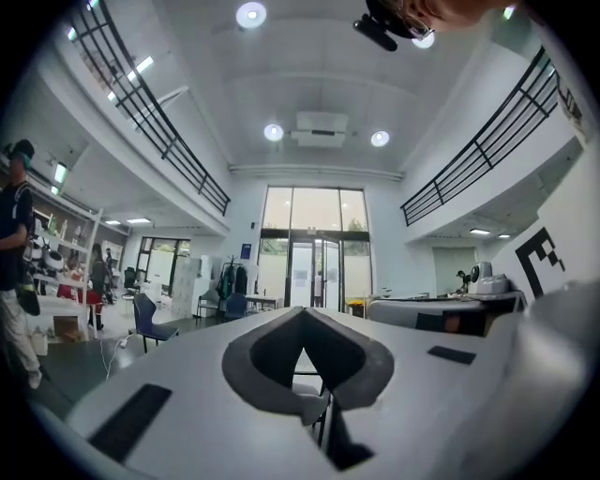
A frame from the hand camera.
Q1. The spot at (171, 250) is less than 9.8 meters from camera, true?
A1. Yes.

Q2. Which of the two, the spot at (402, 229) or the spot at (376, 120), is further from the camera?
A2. spot at (402, 229)

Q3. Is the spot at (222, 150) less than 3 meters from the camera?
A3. No.

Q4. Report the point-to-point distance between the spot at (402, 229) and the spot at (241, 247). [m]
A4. 5.2

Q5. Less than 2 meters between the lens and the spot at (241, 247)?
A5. No.

